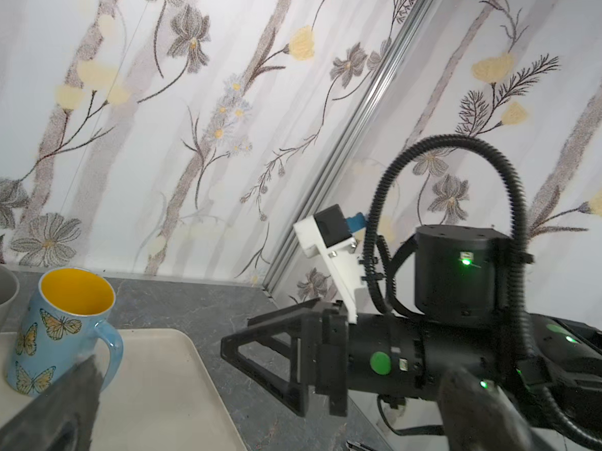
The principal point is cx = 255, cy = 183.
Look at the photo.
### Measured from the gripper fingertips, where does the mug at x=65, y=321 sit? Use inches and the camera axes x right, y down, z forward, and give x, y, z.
[-8.5, 3.4, 10.7]

